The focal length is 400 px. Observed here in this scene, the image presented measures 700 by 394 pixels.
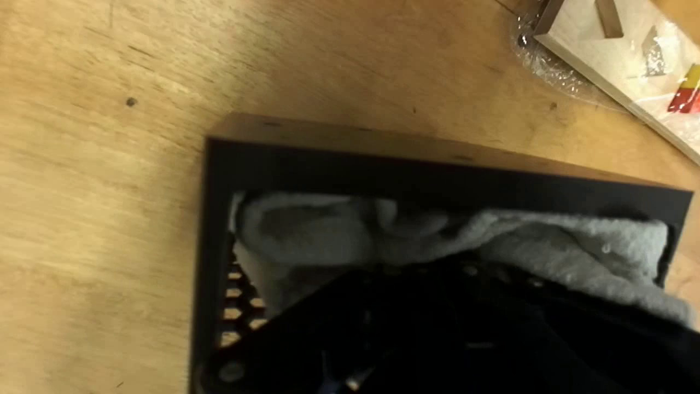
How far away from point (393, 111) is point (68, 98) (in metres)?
0.161

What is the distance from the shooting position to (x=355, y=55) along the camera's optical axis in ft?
0.718

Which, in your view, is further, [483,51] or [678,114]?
[678,114]

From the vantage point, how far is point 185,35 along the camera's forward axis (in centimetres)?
19.2

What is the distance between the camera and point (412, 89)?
233mm

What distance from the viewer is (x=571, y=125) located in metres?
0.273

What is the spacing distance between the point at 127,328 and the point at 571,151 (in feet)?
0.978

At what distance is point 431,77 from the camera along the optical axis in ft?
0.770

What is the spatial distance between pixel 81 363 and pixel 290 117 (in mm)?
170

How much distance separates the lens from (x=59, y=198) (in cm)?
19.2

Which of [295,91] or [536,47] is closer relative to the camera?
[295,91]

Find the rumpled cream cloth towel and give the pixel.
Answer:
[563,251]

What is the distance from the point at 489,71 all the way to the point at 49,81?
0.757ft

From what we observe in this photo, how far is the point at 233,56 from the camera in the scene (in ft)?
0.659

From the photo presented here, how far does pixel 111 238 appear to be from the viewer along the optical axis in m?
0.203

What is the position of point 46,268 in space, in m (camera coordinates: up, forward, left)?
(-0.034, 0.197, 0.150)

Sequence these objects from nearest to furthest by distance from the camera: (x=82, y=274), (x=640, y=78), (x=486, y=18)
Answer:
(x=82, y=274)
(x=486, y=18)
(x=640, y=78)

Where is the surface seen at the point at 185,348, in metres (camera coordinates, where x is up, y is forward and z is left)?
(-0.085, 0.227, 0.094)
